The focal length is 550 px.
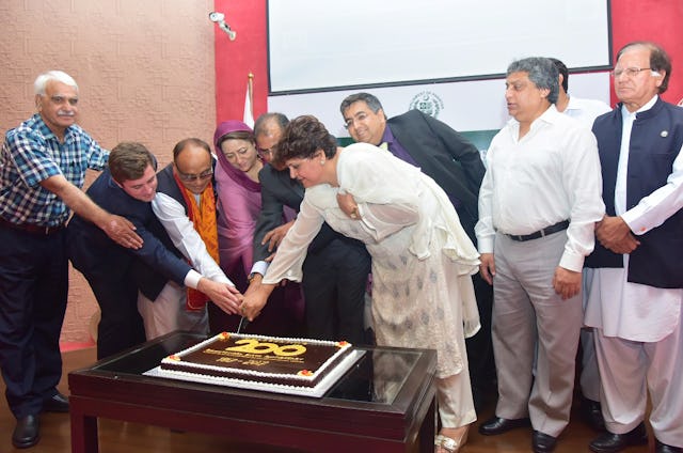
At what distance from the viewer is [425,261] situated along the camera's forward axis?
1.95 meters

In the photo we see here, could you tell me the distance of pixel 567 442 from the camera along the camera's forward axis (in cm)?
219

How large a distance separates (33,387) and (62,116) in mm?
1216

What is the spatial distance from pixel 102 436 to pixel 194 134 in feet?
7.65

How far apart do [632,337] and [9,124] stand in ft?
12.4

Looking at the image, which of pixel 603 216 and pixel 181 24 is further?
pixel 181 24

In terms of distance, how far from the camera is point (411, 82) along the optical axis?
3664 millimetres

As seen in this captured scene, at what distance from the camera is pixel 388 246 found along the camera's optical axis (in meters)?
1.96

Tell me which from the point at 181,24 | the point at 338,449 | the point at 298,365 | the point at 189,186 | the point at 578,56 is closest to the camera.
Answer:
the point at 338,449

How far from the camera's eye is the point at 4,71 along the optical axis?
3.62 m

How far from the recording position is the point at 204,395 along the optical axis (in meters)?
1.41

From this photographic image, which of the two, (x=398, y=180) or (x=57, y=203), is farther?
(x=57, y=203)

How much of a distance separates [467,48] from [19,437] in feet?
10.6

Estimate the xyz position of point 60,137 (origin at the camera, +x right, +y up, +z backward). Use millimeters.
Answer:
(-1260, 399, -2461)

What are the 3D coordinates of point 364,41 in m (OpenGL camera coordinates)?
(0.16, 1.27, -3.78)

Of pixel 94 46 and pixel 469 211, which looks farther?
pixel 94 46

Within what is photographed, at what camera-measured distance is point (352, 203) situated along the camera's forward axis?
1767mm

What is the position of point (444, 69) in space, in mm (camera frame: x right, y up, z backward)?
(679, 1031, -3623)

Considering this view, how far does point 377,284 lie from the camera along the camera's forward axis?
6.78 feet

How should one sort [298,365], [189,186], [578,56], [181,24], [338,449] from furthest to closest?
[181,24], [578,56], [189,186], [298,365], [338,449]

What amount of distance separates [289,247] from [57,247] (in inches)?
44.9

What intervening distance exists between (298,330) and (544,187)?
4.37 ft

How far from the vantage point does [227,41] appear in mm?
4094
